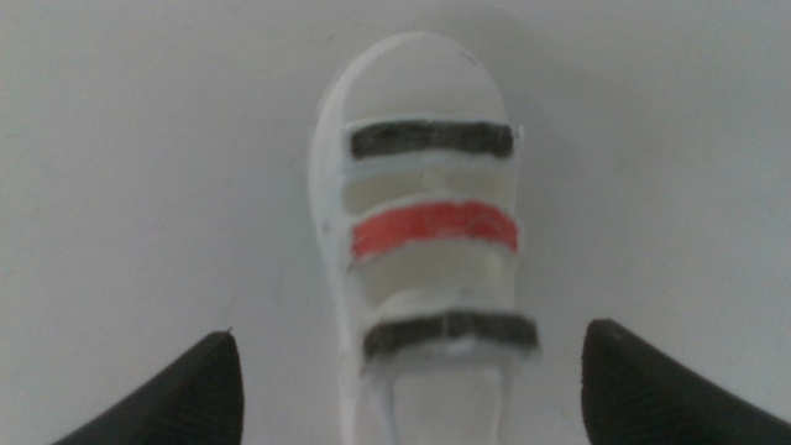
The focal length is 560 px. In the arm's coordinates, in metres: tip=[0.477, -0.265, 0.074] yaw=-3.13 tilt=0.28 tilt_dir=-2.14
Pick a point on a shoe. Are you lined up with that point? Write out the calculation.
Shoe: pixel (427, 235)
Spot straight below the gripper: (408, 337)
Error right in the image ≈ 0.007 m
Error up in the image ≈ 0.023 m
Image right, in the arm's axes = (cos(yaw), sin(yaw)) = (cos(-3.13), sin(-3.13)) = (-1.000, -0.012)
Image up, in the arm's axes = (-sin(yaw), cos(yaw)) = (0.012, -1.000)
Move = error right * image right + error up * image up = 0.007 * (-1.000, -0.012) + 0.023 * (0.012, -1.000) = (-0.007, -0.023) m
New position = tip + move = (0.477, -0.265) + (-0.007, -0.023) = (0.470, -0.288) m
Distance to move = sqrt((-0.007)^2 + (-0.023)^2) = 0.024 m
Lined up (within 0.02 m)? 0.024 >= 0.02, so no
